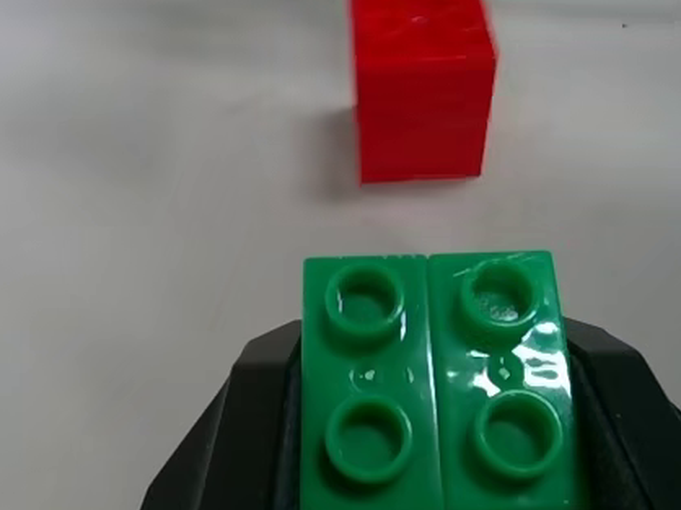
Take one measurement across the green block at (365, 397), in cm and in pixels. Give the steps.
True size ≈ 1.5 cm
Opposite edges: (301, 399), (431, 396)
Size in pixels = √((431 - 301)² + (399 - 396)²) = 130 px
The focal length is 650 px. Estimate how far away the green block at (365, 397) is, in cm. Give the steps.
Depth = focal length · true size / size in pixels = 650 · 1.5 / 130 = 7.5 cm
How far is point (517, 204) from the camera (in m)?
0.153
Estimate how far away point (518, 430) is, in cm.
7.3
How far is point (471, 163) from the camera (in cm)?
15.3
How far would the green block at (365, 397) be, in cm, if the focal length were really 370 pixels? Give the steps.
Depth = focal length · true size / size in pixels = 370 · 1.5 / 130 = 4.3 cm
